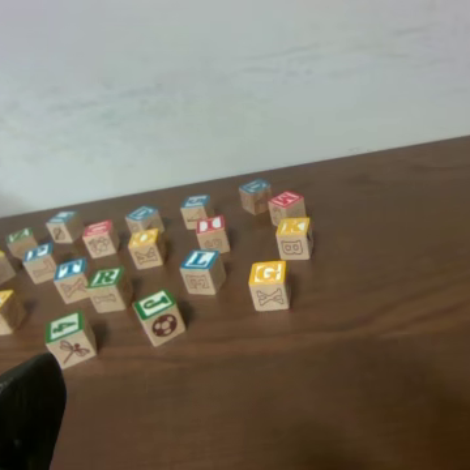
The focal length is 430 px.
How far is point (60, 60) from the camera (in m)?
0.54
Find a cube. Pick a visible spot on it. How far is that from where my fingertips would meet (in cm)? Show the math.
Where the fingertips would meet: pixel (267, 388), depth ≈ 9.5 cm
Cube: pixel (161, 319), depth ≈ 34.3 cm
Ahead = object depth − fingertip depth = 34.3 − 9.5 = 24.8 cm
Right of the fingertips ≈ -8.7 cm
Down from the fingertips ≈ 3.5 cm
Total distance = √(ahead² + right² + down²) = √(24.8² + (-8.7)² + 3.5²) = 26.5 cm
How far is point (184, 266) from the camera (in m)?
0.39
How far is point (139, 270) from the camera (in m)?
0.45
